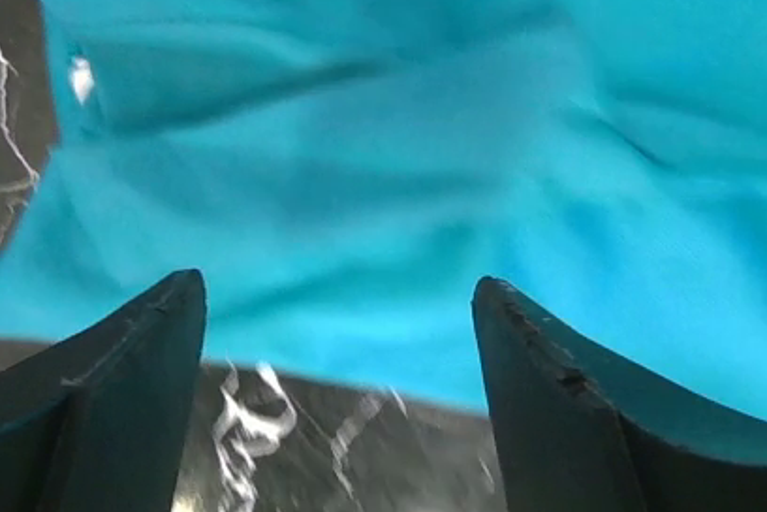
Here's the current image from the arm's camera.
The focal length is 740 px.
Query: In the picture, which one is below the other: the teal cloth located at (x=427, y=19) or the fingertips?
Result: the fingertips
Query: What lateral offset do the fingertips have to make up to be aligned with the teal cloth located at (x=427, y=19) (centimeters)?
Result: right 2.3 centimetres
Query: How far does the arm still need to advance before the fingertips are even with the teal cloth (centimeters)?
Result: about 9.1 centimetres
